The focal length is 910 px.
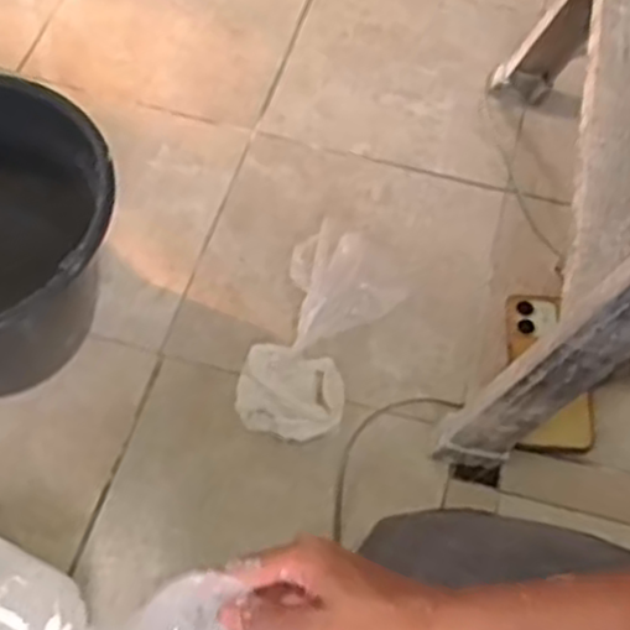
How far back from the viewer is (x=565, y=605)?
0.480 meters

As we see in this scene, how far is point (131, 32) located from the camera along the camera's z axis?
43.38 inches

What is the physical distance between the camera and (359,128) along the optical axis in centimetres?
103.6

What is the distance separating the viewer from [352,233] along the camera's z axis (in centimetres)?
93.1

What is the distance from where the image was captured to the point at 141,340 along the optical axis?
0.905 meters

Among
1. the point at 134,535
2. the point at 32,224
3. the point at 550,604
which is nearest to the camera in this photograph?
the point at 550,604

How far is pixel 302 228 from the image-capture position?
0.977 m

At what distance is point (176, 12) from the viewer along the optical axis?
1130mm

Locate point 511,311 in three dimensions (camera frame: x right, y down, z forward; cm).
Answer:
(20.0, -0.4, 91.7)

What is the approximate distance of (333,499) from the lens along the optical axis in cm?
83.7

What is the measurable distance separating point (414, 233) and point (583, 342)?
0.341 m

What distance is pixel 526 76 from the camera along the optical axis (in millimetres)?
1036

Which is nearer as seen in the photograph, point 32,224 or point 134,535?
point 134,535

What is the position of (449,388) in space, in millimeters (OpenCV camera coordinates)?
(130, 69, 874)

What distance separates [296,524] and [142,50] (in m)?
0.602

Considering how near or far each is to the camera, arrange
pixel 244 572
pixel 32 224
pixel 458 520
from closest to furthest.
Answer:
1. pixel 244 572
2. pixel 458 520
3. pixel 32 224

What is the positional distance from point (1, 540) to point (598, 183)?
22.20 inches

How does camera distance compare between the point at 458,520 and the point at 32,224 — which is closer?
the point at 458,520

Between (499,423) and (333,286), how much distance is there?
221mm

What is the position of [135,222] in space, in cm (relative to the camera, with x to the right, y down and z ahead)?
(-18.9, -9.9, 97.1)

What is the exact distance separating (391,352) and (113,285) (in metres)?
0.287

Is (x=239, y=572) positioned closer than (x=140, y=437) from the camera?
Yes

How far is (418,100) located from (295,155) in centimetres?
16.6
